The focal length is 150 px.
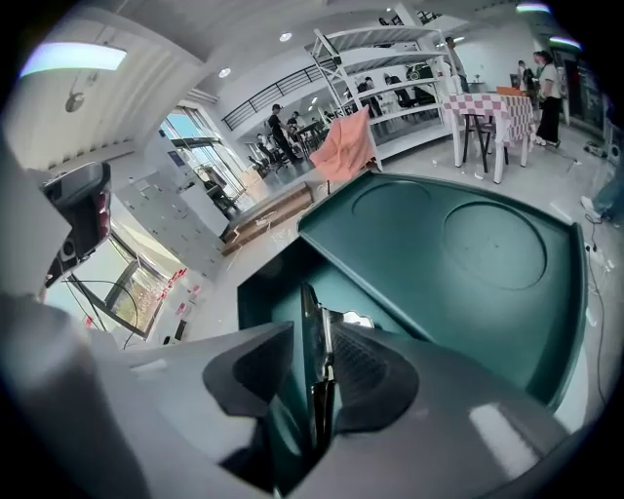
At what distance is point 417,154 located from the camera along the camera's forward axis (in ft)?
5.483

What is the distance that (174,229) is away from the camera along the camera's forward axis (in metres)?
1.680

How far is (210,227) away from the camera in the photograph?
7.704 feet

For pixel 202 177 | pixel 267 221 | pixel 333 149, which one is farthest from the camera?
pixel 202 177

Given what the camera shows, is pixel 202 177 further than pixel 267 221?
Yes

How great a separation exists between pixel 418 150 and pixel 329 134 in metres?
1.449

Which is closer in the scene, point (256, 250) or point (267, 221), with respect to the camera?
point (256, 250)

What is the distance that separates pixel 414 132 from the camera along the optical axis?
191.9 cm

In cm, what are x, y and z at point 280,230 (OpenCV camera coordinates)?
(-44.2, -27.4, 207.1)

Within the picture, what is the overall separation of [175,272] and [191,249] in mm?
429

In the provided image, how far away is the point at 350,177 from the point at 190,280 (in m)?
2.438

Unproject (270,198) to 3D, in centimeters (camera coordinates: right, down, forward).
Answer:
(-77.3, -97.7, 266.7)

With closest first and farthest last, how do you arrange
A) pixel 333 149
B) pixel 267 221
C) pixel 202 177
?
1. pixel 333 149
2. pixel 267 221
3. pixel 202 177

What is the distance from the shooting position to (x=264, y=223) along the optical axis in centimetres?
224.8

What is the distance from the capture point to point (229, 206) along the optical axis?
350.7 centimetres

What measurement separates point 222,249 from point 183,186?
4.418 feet

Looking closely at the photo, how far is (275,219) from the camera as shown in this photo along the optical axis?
2.182 m

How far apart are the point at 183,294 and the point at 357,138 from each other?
2.853 meters

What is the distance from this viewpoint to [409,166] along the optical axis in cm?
155.8

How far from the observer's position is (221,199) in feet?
10.547

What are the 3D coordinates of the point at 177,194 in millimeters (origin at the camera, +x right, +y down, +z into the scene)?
(-2188, -908, 1847)

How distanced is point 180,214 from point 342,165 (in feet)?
8.003
